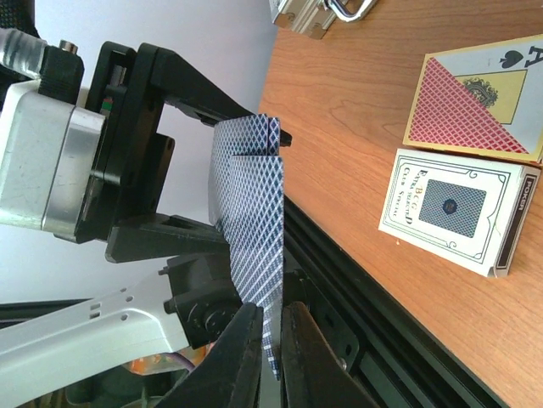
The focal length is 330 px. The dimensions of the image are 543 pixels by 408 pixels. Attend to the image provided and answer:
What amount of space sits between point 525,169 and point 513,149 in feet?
0.041

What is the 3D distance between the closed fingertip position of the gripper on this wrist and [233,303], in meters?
0.211

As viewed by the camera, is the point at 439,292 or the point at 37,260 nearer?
the point at 439,292

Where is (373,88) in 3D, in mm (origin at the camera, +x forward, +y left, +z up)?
(304, -93, 105)

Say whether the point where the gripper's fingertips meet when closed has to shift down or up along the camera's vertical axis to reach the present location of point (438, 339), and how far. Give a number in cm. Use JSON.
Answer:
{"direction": "down", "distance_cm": 6.1}

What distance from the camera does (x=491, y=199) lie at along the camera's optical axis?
187mm

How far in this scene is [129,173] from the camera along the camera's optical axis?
170 mm

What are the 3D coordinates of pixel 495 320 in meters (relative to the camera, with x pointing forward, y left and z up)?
(0.198, -0.135, -0.070)

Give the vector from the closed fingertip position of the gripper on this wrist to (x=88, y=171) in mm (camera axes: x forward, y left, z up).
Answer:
(12, 61, 44)

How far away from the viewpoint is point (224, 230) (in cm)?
18.3

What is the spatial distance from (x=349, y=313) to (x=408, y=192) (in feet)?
0.453

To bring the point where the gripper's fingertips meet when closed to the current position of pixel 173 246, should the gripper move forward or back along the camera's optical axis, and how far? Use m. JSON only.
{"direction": "forward", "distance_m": 0.078}

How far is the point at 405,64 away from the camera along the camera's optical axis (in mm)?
273

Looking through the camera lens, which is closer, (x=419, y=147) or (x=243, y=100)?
(x=419, y=147)

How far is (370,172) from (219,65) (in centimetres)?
33.8

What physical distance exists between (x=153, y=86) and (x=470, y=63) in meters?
0.187

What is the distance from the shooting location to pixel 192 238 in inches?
6.91

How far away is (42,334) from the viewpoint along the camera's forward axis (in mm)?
270

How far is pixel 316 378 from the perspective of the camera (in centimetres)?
5.7

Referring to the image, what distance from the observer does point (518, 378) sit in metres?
0.186

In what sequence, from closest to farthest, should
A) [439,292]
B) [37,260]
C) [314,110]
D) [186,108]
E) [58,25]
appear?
[186,108] < [439,292] < [314,110] < [58,25] < [37,260]

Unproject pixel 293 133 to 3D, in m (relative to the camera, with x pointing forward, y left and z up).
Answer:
(0.427, -0.028, 0.089)

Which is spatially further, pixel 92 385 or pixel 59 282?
pixel 92 385

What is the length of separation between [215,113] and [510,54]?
16.5 cm

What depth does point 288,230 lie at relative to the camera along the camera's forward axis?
1.375 feet

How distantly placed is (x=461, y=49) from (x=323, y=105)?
17.7 cm

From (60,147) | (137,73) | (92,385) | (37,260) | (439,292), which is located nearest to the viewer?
(60,147)
